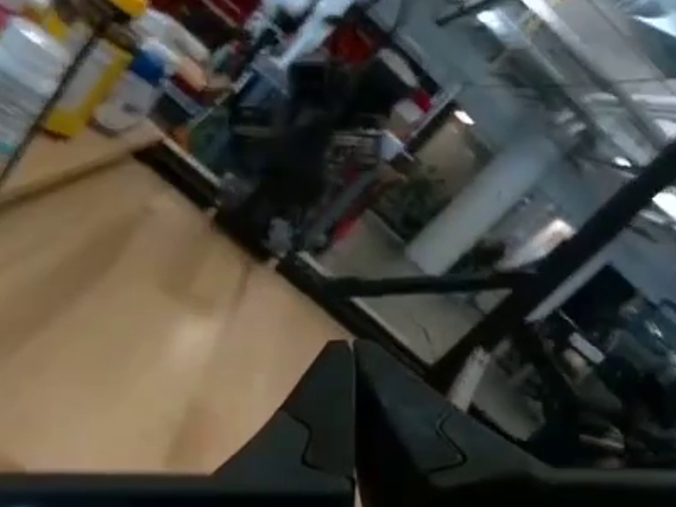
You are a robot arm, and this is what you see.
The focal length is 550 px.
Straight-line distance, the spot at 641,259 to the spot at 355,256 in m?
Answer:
2.50 m.
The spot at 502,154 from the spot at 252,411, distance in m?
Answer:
4.86 m.
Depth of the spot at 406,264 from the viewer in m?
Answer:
5.07 m.
